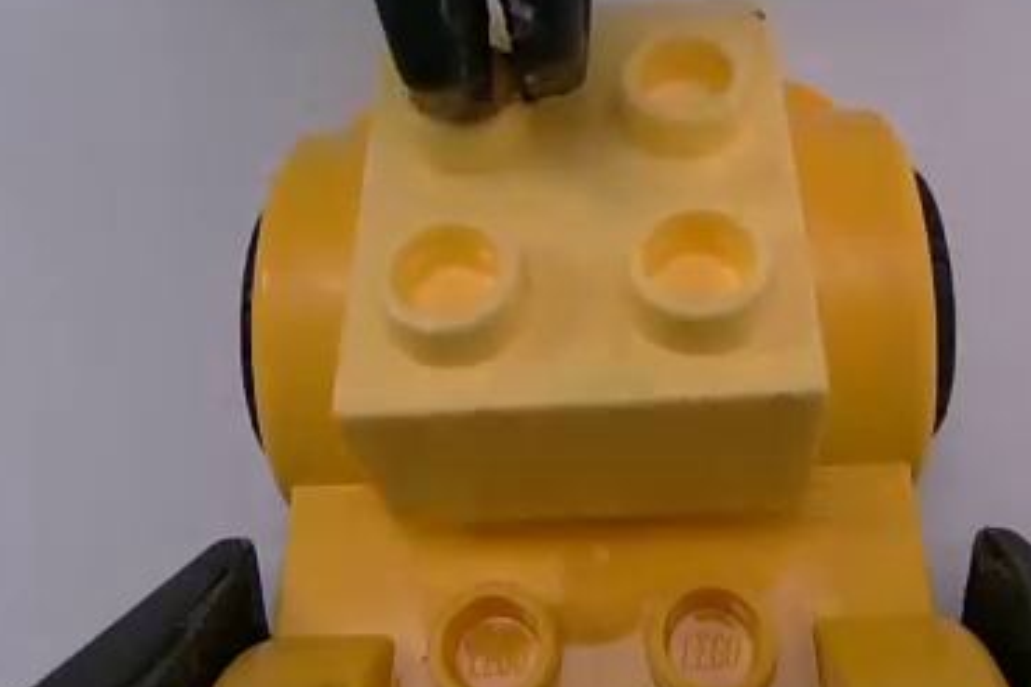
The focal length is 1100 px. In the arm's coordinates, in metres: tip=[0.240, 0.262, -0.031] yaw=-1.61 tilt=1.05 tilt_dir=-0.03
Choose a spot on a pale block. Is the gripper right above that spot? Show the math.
Pale block: pixel (585, 464)
Where the gripper would land: (620, 601)
Error right in the image ≈ -0.001 m
Error up in the image ≈ 0.003 m
Image right, in the arm's axes = (cos(yaw), sin(yaw)) = (cos(-1.61), sin(-1.61)) = (-0.039, -0.999)
Image up, in the arm's axes = (-sin(yaw), cos(yaw)) = (0.999, -0.039)
Move = error right × image right + error up × image up = -0.001 × (-0.039, -0.999) + 0.003 × (0.999, -0.039) = (0.003, 0.001) m
Target = tip + move = (0.240, 0.262) + (0.003, 0.001) = (0.243, 0.263) m
Distance to move = √(0.003² + 0.001²) = 0.003 m
Lined up (within 0.02 m)? 0.003 < 0.02, so yes
